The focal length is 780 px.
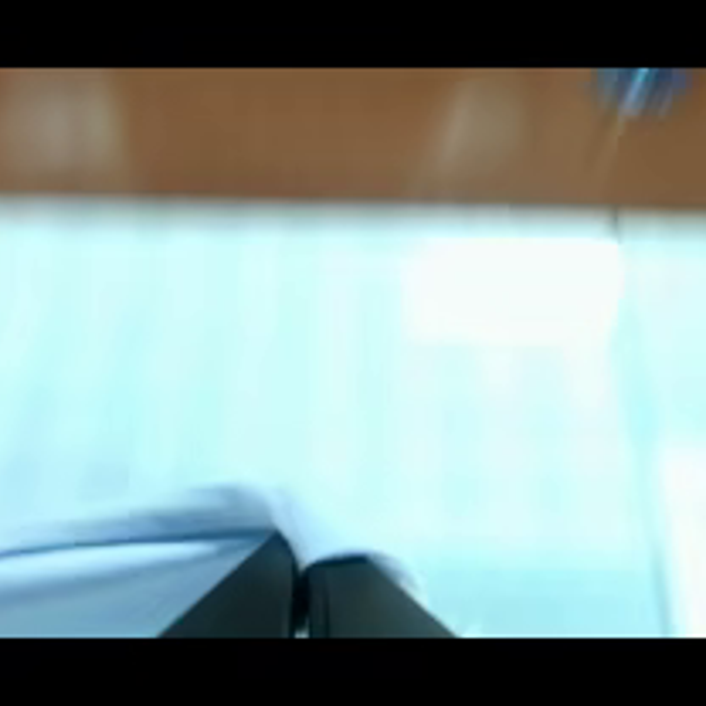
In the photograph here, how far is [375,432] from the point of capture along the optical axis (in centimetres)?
73.6

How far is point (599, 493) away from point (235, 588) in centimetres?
62.0

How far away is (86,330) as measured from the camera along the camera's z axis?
77.6cm

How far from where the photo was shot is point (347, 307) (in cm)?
80.8

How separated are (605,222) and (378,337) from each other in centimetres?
29.0

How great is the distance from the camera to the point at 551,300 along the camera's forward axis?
2.697ft

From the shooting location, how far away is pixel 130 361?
76.1 cm

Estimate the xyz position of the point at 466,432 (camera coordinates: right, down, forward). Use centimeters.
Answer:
(10.7, 7.6, 74.1)

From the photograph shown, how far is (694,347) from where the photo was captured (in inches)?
31.52

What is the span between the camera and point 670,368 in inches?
30.97

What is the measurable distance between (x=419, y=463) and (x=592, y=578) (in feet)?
0.578

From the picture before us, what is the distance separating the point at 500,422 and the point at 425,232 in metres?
0.234

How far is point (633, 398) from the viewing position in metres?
0.767

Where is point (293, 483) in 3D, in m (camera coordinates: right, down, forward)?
(-0.054, 0.119, 0.702)

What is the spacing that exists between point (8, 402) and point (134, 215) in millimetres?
253

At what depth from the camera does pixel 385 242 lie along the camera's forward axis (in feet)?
2.790

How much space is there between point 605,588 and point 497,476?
13.0 centimetres

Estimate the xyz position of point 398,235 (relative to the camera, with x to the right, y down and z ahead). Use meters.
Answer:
(0.049, -0.126, 0.855)
